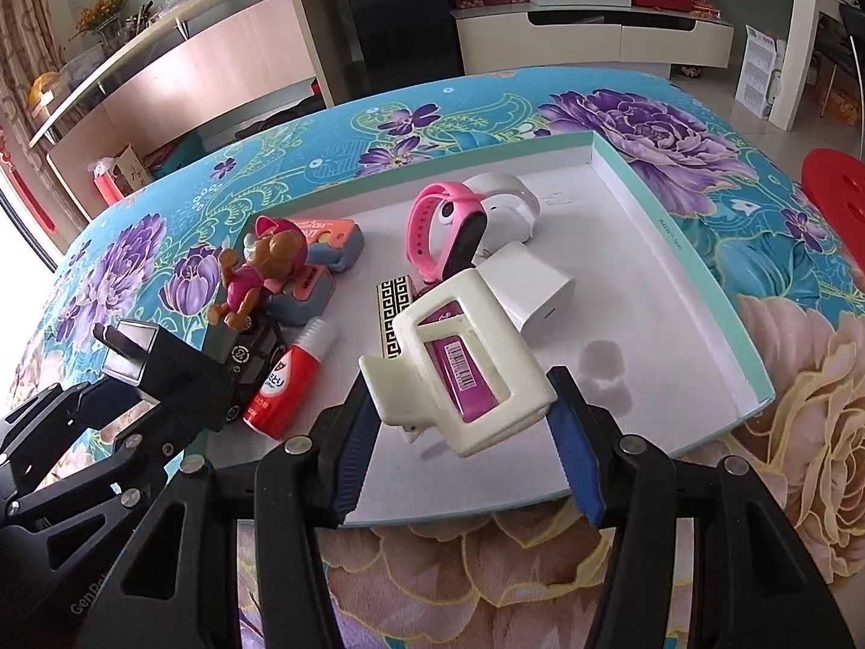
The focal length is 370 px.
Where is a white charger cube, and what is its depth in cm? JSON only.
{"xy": [527, 285], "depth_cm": 17.9}
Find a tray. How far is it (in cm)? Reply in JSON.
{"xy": [651, 323], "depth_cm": 18.3}
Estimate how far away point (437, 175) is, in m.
0.27
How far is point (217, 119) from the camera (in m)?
1.40
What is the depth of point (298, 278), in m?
0.22
